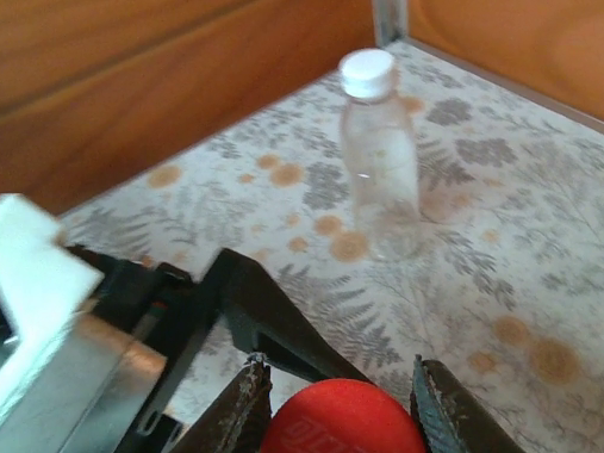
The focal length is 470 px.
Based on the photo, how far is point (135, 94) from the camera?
649 millimetres

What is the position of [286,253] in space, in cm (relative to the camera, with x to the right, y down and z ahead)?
(-1.6, 2.8, 49.4)

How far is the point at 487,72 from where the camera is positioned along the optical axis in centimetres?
68.1

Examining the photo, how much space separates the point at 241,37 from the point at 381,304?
0.462 m

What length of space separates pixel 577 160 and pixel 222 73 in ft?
1.620

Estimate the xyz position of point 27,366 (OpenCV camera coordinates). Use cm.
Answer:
(-5.9, 3.0, 10.2)

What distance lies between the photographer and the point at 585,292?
0.389m

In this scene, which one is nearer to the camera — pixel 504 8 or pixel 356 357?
pixel 356 357

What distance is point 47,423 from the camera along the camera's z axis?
0.308 feet

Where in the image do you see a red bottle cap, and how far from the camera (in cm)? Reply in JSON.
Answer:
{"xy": [343, 451], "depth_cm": 6.3}

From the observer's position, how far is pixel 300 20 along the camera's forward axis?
721mm

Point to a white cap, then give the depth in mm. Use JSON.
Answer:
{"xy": [367, 72], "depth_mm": 324}

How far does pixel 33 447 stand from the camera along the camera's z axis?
0.302ft

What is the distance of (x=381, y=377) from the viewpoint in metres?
0.379

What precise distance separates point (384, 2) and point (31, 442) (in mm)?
812

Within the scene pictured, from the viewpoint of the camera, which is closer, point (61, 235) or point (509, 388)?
point (61, 235)

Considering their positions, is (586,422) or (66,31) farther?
(66,31)

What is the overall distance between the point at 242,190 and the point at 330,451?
529mm

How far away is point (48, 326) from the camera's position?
0.350ft
